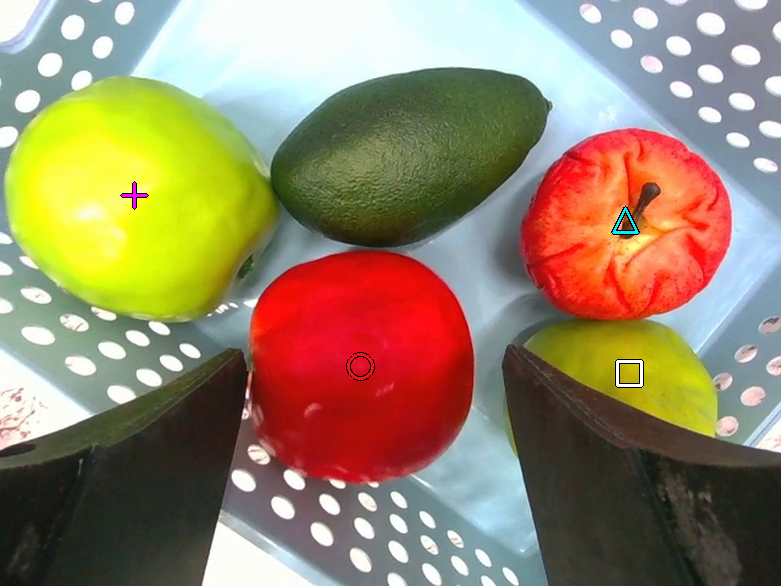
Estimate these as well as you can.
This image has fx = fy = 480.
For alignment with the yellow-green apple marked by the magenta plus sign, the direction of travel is left.
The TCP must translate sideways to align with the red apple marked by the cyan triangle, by 7.6 centimeters right.
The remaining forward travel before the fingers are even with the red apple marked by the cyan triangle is 2.8 centimeters.
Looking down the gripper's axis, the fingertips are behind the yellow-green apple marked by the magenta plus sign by 2.4 centimeters.
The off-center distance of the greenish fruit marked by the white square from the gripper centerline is 8.0 centimeters right.
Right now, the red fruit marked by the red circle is 1.8 centimeters from the gripper tips.
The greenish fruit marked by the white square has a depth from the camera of 15.1 centimeters.
